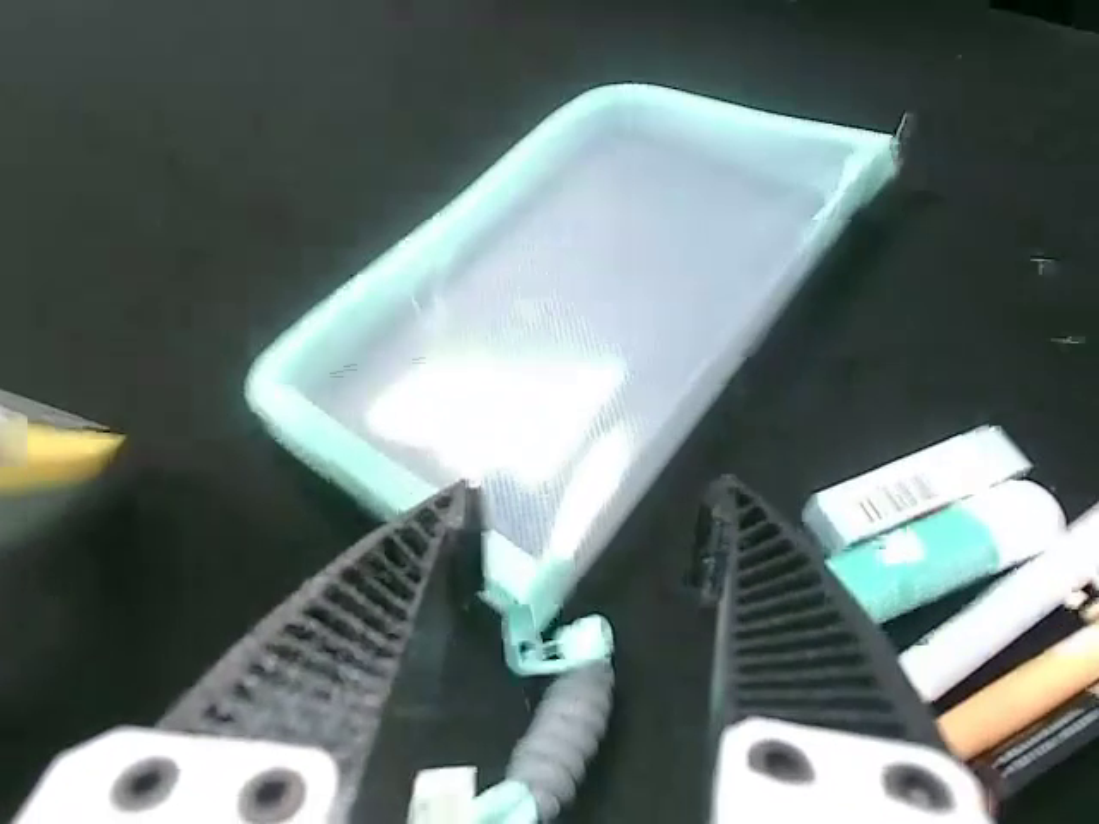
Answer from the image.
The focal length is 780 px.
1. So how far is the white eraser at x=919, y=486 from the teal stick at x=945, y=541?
1.7 centimeters
